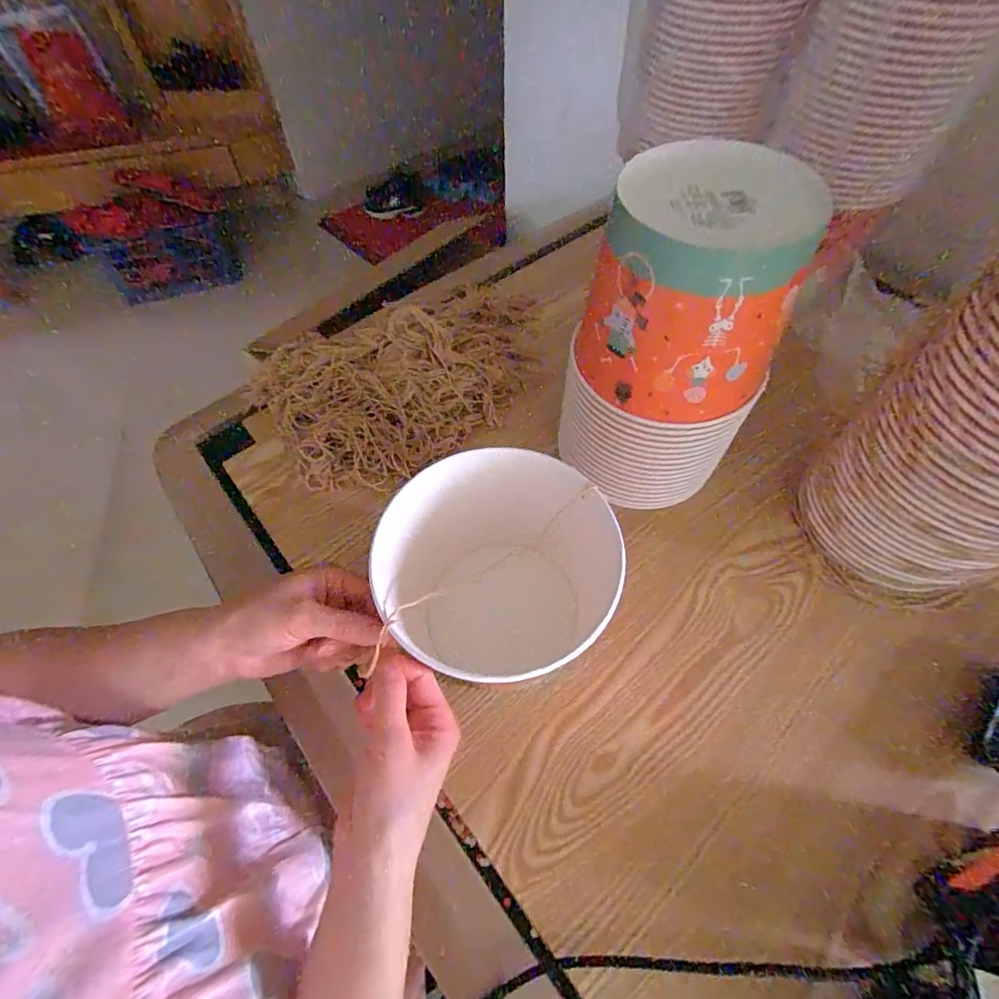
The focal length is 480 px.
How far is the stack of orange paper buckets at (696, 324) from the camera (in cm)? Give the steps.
Edges: (749, 142), (608, 501)
True size ≈ 29.3 cm
Apparent size = √((749 − 608)² + (501 − 142)²) = 386 px
Distance from the camera = focal length × true size / apparent size = 480 × 29.3 / 386 = 36.4 cm
